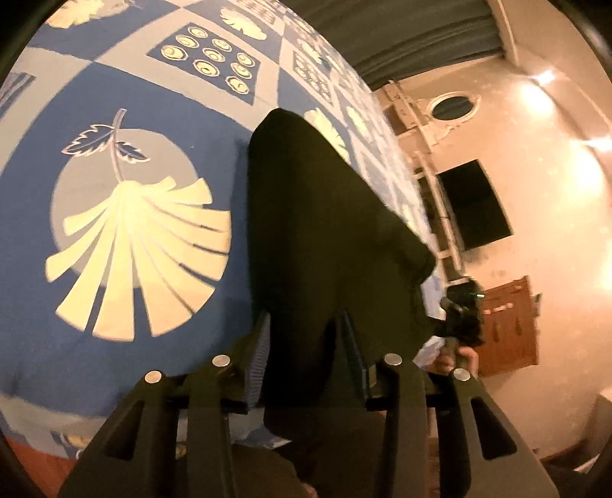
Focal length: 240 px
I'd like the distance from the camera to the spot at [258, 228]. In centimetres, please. About 17.3 cm from the camera.
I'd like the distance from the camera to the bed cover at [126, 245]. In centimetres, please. About 10.2 cm from the camera.
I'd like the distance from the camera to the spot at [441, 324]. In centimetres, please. About 38.0 cm from the camera.
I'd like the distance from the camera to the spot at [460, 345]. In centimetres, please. About 33.7 cm from the camera.
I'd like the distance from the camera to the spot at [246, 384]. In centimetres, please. About 7.0 cm from the camera.
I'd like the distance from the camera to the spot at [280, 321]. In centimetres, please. About 14.5 cm from the camera.
